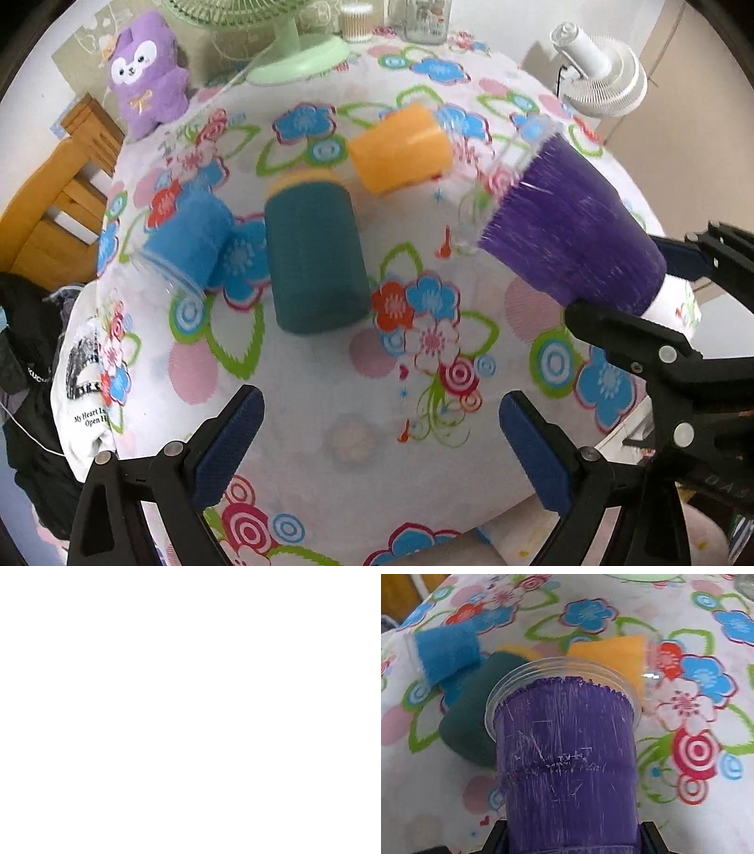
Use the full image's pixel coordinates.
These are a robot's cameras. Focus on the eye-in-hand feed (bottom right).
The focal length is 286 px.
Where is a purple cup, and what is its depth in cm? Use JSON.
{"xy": [565, 776], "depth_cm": 9.5}
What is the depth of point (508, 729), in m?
0.105
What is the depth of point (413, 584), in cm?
67.7
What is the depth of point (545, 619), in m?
0.357
